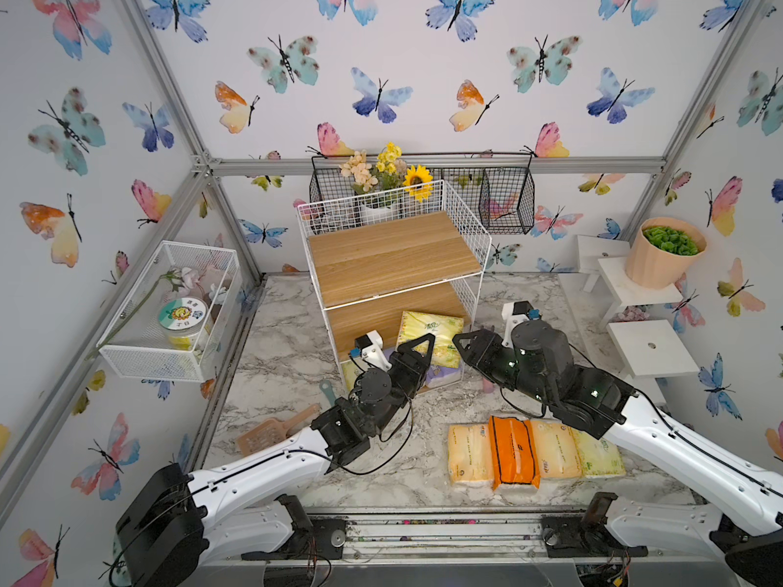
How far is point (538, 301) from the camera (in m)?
1.166
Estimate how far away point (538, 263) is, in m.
1.238
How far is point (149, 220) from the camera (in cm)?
80.1
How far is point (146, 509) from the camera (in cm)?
42.7
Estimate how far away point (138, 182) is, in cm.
76.7
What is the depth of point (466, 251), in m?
0.711
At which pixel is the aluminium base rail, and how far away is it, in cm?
(517, 540), 75.9 cm
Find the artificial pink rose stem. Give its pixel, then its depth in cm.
(209, 282), 80.0 cm
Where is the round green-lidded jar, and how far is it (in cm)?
(182, 318), 65.9 cm
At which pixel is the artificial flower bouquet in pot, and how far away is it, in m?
(380, 180), 0.867 m
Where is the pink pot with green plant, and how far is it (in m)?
(662, 252), 0.790 m
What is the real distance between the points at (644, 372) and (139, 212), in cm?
114.8
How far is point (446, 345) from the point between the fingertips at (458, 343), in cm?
2.3
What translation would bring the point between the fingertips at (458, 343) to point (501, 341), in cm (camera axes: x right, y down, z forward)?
6.1, -1.0, -8.6
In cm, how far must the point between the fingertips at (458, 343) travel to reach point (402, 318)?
12.2
